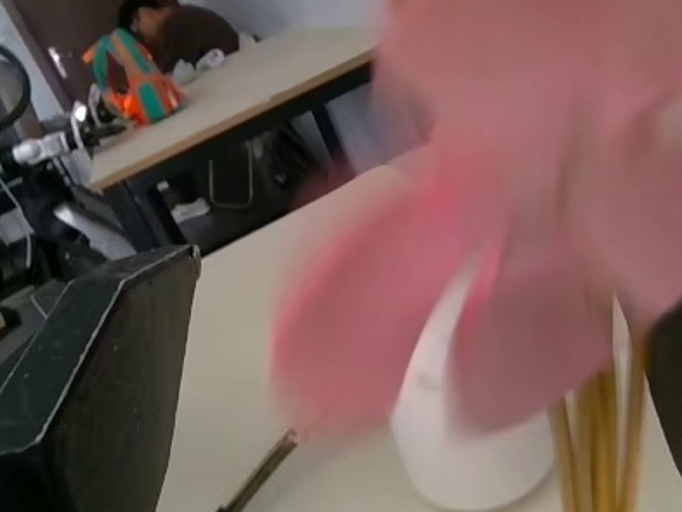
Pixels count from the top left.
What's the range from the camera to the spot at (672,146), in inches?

2.7in

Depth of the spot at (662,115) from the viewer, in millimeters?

67mm

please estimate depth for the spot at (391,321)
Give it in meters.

0.096m

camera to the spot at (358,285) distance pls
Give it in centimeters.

9.7cm

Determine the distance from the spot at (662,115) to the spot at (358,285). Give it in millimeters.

46mm

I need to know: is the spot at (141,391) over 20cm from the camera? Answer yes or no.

no

